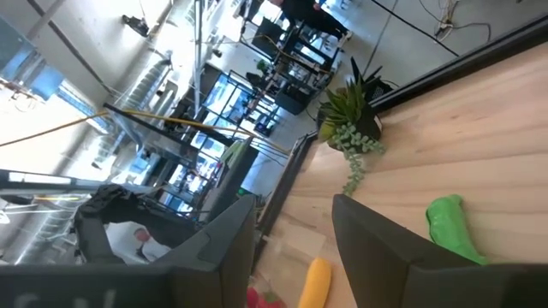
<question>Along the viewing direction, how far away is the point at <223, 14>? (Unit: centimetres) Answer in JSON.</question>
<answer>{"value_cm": 447.0}</answer>
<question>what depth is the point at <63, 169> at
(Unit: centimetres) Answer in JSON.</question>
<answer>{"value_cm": 357.9}</answer>
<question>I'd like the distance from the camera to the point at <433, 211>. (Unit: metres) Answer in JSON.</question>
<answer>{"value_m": 0.263}</answer>
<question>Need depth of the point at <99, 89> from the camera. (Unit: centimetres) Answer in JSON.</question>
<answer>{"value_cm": 381.3}</answer>
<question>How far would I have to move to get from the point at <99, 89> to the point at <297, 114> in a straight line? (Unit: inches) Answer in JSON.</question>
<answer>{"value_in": 119.2}</answer>
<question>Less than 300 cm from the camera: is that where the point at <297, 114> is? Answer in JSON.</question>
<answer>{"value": false}</answer>
